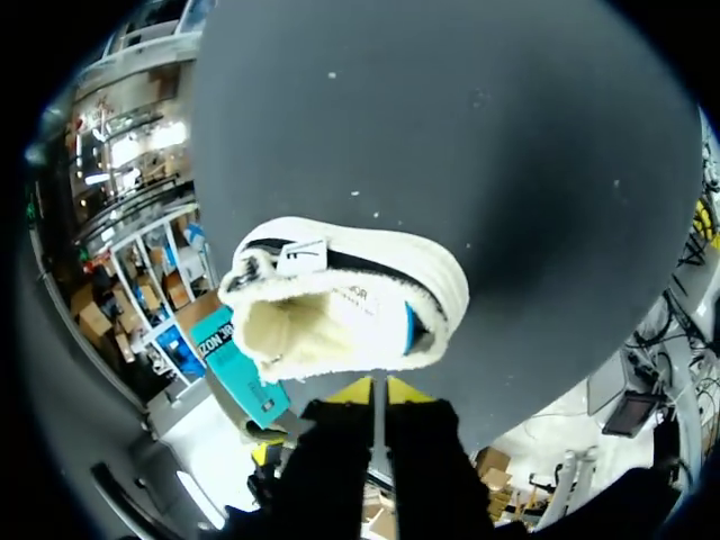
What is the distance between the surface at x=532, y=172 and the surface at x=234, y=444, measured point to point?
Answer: 3.928 meters
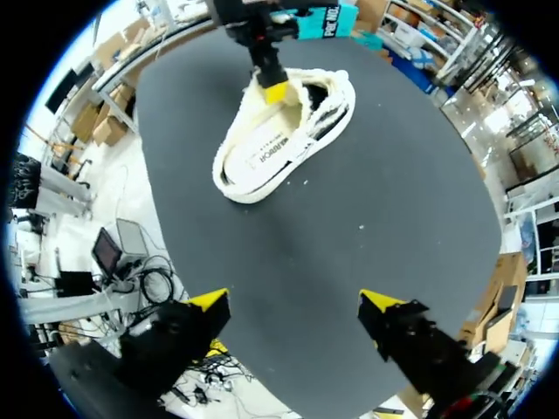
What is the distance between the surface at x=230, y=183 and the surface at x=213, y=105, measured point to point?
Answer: 0.201 meters
